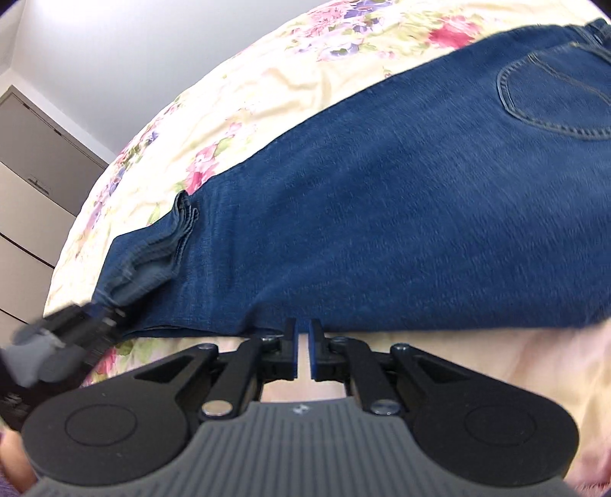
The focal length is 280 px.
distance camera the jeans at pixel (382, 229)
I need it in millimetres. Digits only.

174

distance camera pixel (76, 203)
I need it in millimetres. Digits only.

2010

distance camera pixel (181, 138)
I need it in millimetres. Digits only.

516

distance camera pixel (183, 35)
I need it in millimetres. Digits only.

1402

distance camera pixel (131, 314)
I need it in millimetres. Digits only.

282

